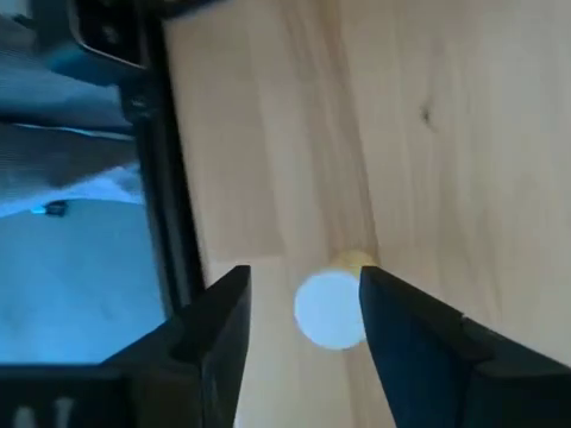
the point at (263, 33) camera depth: 19.2 cm
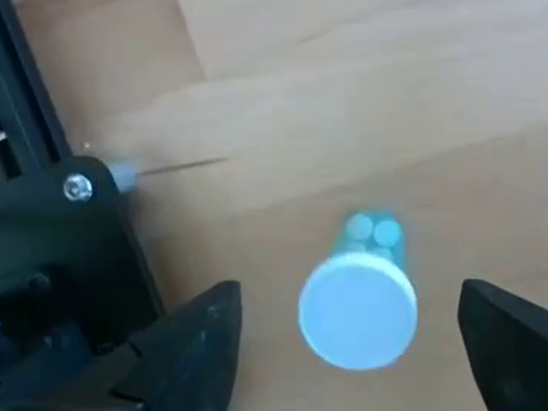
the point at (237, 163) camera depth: 17.1 cm
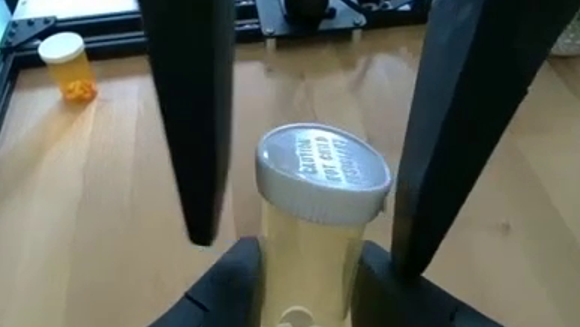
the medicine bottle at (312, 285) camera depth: 9.5 cm
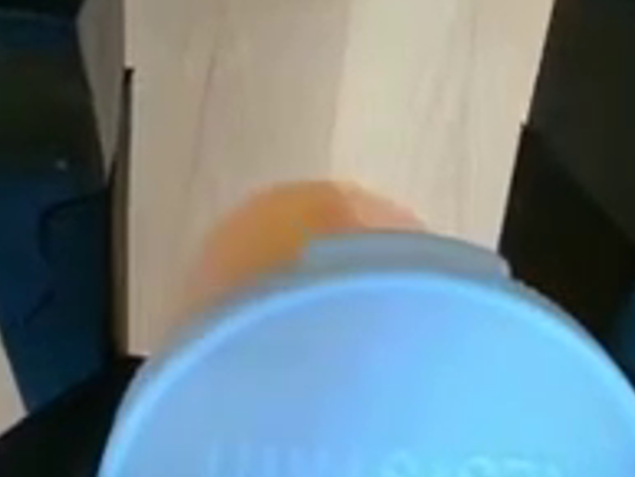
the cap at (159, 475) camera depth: 8.4 cm
